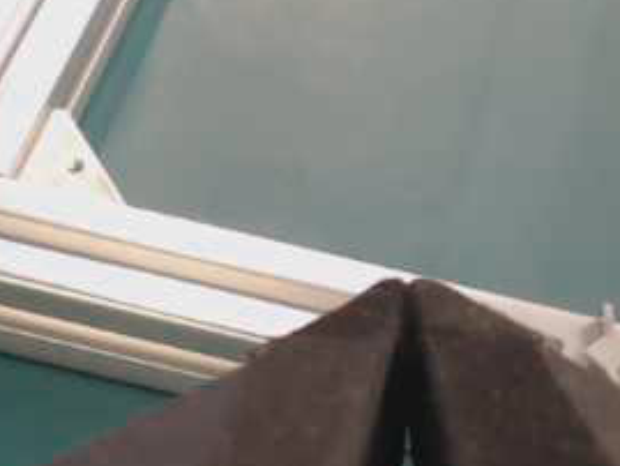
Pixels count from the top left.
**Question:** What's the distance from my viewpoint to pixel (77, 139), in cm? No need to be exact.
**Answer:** 38 centimetres, roughly.

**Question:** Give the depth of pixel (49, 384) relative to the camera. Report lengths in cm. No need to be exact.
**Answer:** Approximately 35 centimetres.

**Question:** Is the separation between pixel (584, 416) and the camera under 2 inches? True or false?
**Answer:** False

